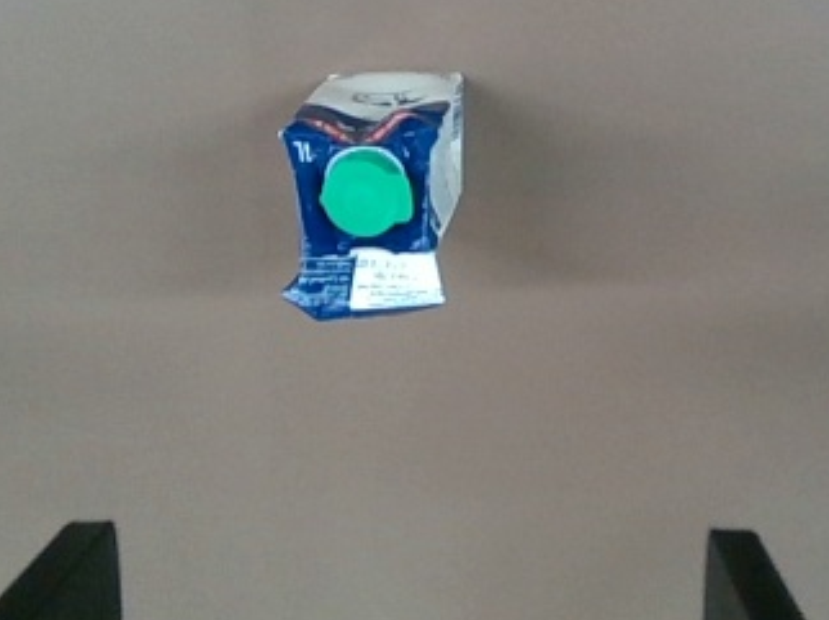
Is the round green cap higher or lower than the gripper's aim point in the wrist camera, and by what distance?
Moving 3.7 centimeters up aligns it.

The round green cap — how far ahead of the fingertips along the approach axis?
21.3 centimeters.

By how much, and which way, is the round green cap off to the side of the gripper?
I'd say 3.3 centimeters left.

